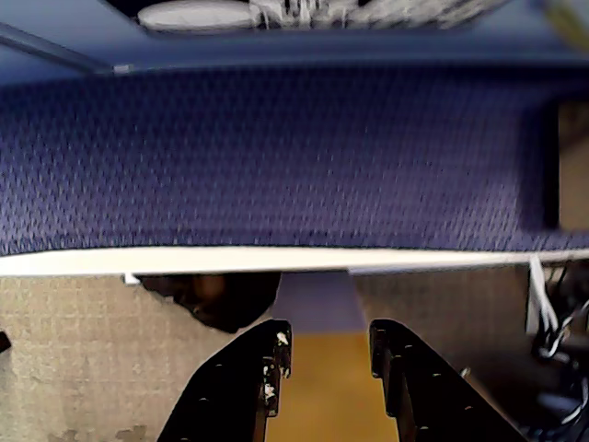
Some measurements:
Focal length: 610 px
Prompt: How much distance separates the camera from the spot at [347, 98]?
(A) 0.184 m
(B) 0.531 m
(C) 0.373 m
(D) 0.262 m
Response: D

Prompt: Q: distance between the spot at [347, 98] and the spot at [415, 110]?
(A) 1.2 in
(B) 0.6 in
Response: A

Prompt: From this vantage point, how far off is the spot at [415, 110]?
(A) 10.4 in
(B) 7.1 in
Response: A

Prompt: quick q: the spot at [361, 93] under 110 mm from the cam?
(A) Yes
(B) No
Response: B

